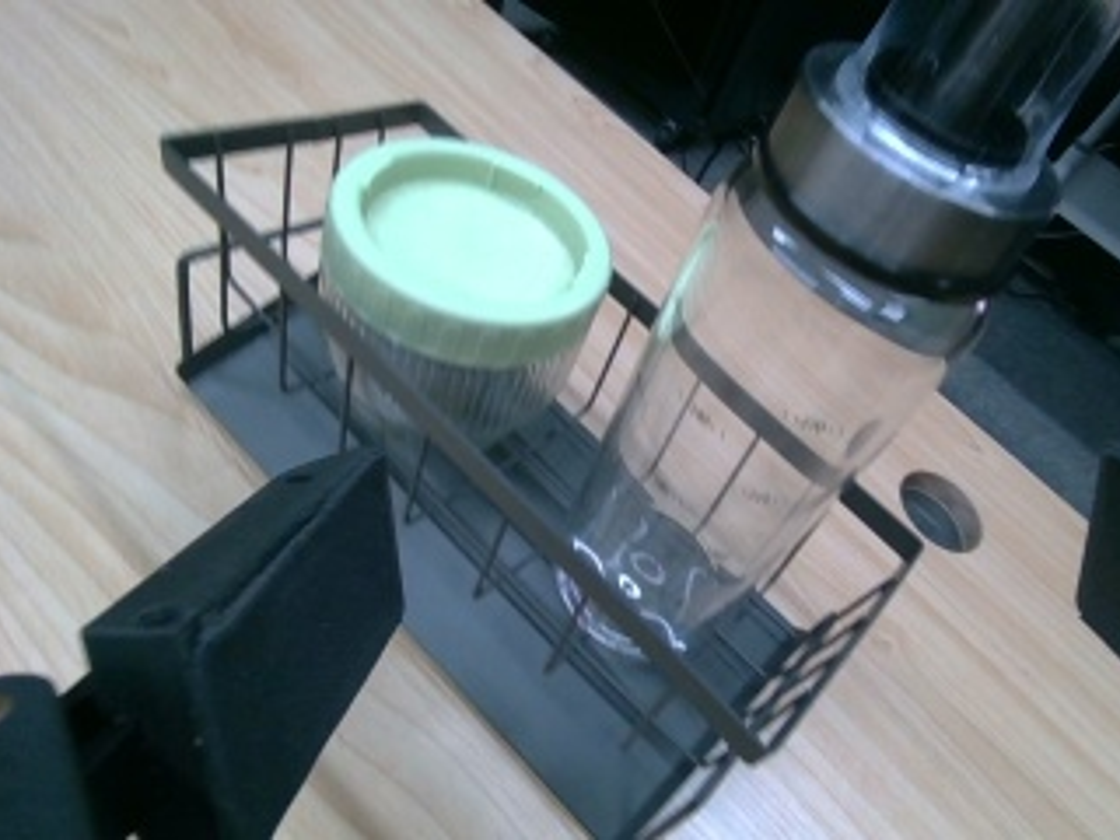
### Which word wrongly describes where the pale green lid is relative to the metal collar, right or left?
right

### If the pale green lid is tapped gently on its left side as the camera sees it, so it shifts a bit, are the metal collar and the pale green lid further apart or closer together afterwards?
closer together

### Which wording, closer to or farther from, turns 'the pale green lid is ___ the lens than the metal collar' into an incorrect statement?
closer to

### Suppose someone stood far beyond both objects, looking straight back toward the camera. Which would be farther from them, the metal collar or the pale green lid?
the metal collar

